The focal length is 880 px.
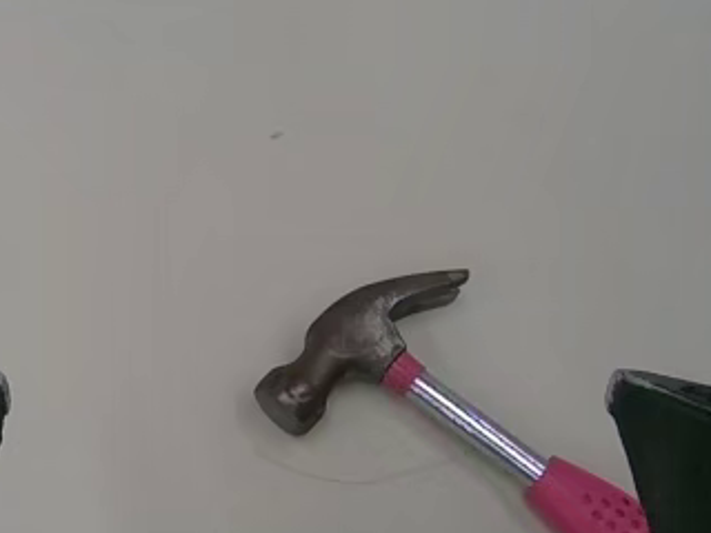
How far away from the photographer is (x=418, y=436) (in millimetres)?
259

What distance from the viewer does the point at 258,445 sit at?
252 millimetres

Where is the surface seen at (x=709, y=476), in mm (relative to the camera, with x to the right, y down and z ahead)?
(33, 20, 87)

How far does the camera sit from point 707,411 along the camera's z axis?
0.088 metres

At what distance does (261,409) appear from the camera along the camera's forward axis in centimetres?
25.8

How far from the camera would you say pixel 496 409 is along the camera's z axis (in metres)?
0.266

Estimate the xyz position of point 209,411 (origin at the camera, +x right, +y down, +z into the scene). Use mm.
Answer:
(-43, 43, 256)

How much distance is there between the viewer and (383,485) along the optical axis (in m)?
0.251

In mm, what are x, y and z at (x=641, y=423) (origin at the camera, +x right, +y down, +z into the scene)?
(31, 18, 101)

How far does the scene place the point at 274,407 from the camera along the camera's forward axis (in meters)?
0.249

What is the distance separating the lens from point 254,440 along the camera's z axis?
253mm

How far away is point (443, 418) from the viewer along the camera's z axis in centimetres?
25.7
